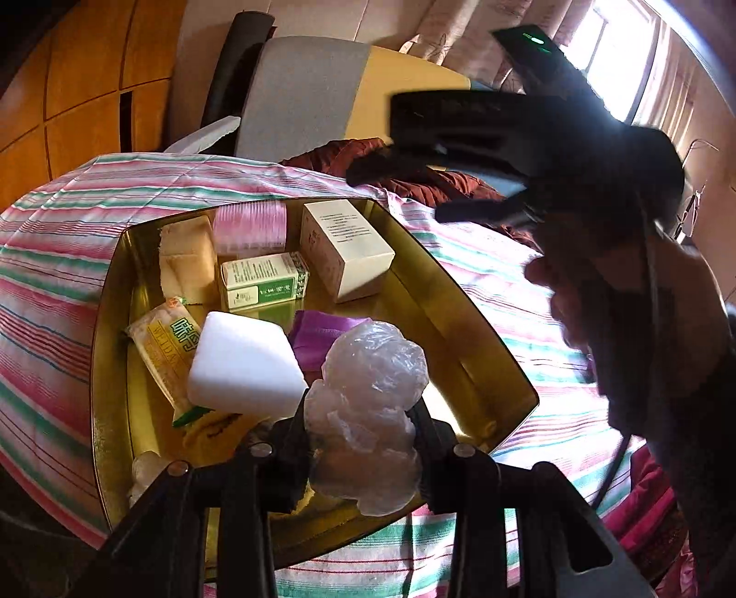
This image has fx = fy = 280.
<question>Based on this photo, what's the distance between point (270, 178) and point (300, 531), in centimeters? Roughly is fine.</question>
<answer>The distance of point (270, 178) from point (300, 531) is about 46 centimeters.</answer>
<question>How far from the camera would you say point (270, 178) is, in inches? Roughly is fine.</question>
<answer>Along the camera's viewing axis, point (270, 178) is 16 inches out.</answer>
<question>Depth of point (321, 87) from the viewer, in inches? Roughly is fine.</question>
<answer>Point (321, 87) is at a depth of 28 inches.</answer>
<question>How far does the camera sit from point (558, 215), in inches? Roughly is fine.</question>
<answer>Along the camera's viewing axis, point (558, 215) is 4 inches out.</answer>
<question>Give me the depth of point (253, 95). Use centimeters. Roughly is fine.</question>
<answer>The estimated depth of point (253, 95) from the camera is 71 centimeters.</answer>
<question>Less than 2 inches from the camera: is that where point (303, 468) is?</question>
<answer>No.</answer>
